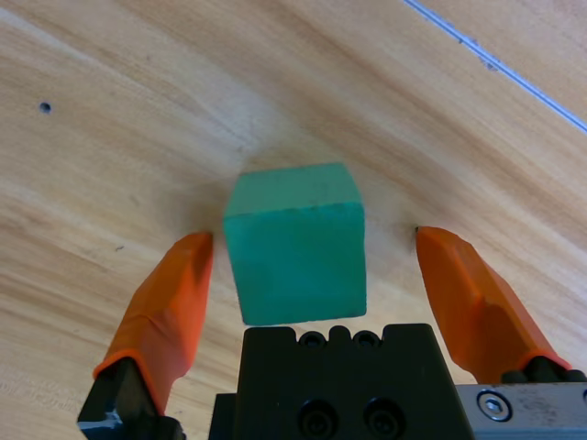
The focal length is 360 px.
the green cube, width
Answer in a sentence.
The green cube is roughly 39 mm across.
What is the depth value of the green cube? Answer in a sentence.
The green cube sits 104 mm from the camera.
